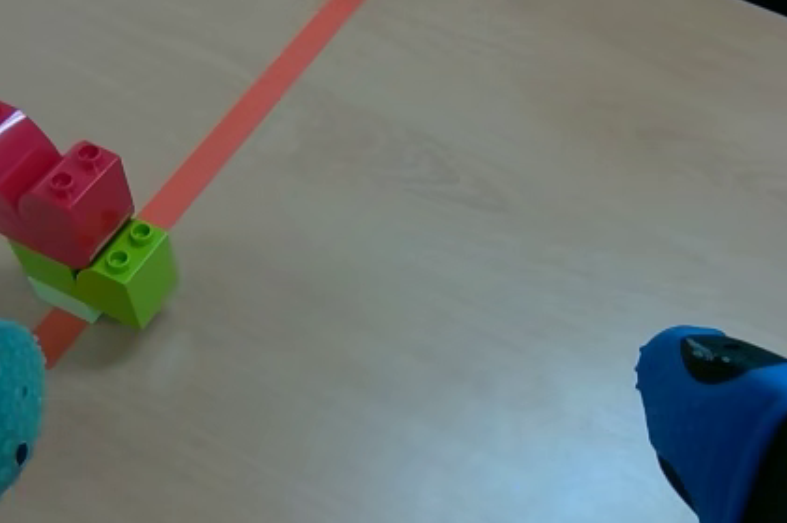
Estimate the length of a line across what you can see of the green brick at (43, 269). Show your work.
True size ≈ 2.8 cm
Edges: (17, 258), (73, 283)
Size in the image = √((73 - 17)² + (283 - 258)²) = 61 px
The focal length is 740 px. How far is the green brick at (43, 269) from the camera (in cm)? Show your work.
Distance = focal length × true size / size in the image = 740 × 2.8 / 61 = 34.0 cm
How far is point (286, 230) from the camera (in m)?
0.401
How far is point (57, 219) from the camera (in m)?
0.281
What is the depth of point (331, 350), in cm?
36.8
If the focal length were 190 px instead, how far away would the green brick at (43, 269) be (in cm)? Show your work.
Distance = focal length × true size / size in the image = 190 × 2.8 / 61 = 8.7 cm
